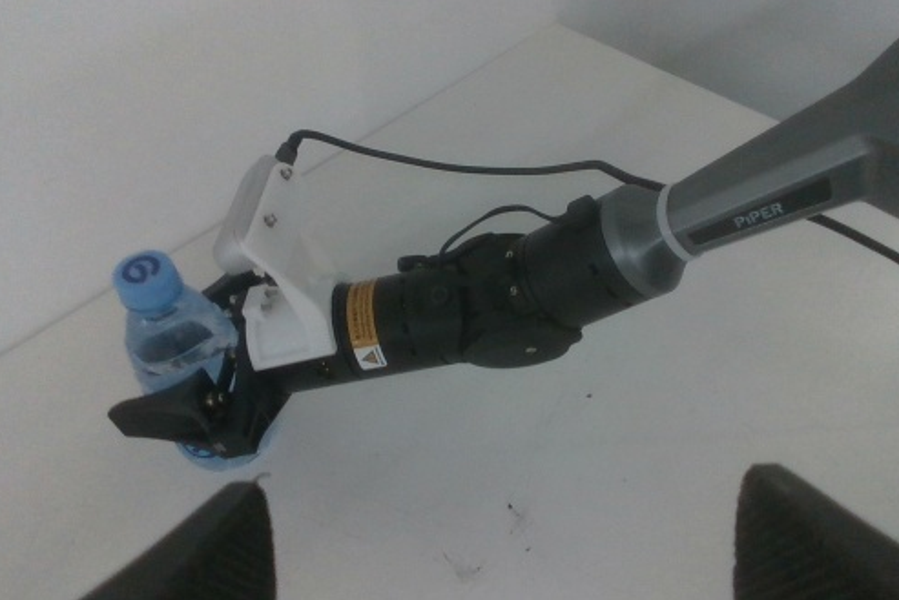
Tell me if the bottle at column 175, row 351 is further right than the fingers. no
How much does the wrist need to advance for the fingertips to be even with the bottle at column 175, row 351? 31.0 cm
